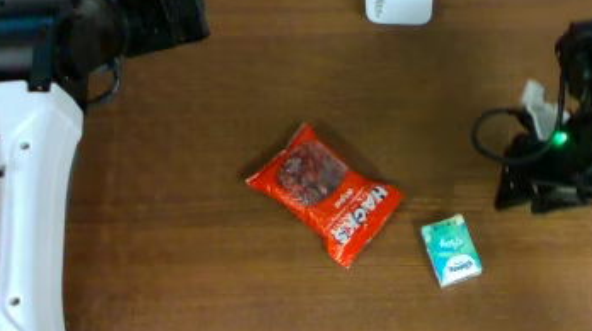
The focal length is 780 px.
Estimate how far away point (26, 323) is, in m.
0.421
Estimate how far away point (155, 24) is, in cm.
65.0
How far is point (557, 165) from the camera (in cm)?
79.6
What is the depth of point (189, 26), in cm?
66.9
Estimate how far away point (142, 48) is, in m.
0.657
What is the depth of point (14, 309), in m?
0.422
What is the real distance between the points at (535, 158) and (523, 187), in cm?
3.3
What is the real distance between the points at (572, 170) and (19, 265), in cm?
53.1
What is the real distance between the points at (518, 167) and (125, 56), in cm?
40.2
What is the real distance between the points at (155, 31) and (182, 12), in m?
0.030
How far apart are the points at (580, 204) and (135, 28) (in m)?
0.484
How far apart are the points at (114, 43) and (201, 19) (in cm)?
8.7
